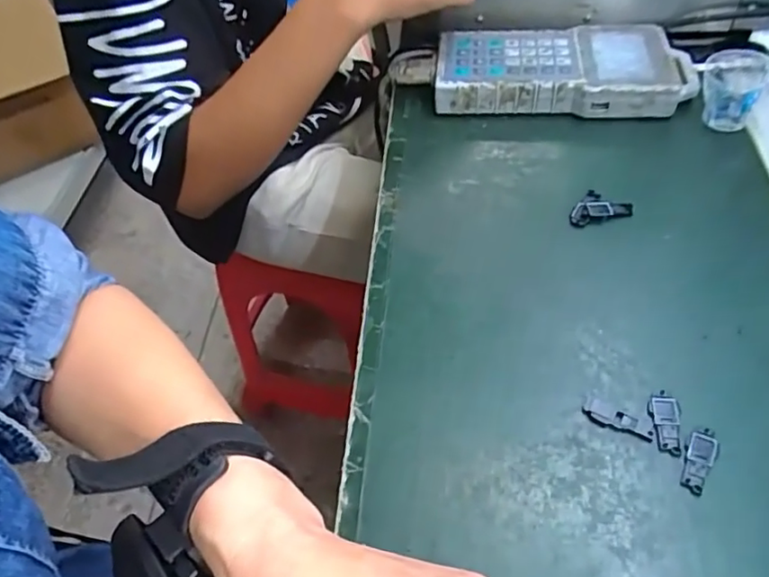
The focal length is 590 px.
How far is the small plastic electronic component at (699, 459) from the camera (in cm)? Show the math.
Opposite edges: (710, 431), (685, 488)
True span ≈ 3.4 cm
Span in pixels = √((710 − 685)² + (488 − 431)²) = 62 px
Distance = focal length × true span / span in pixels = 590 × 3.4 / 62 = 32.4 cm
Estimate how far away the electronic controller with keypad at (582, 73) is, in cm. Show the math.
Opposite edges: (434, 76), (696, 69)
True span ≈ 23.7 cm
Span in pixels = √((696 − 434)² + (76 − 69)²) = 262 px
Distance = focal length × true span / span in pixels = 590 × 23.7 / 262 = 53.4 cm
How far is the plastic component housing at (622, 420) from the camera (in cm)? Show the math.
Opposite edges: (581, 407), (654, 434)
True span ≈ 4.4 cm
Span in pixels = √((654 − 581)² + (434 − 407)²) = 78 px
Distance = focal length × true span / span in pixels = 590 × 4.4 / 78 = 33.3 cm
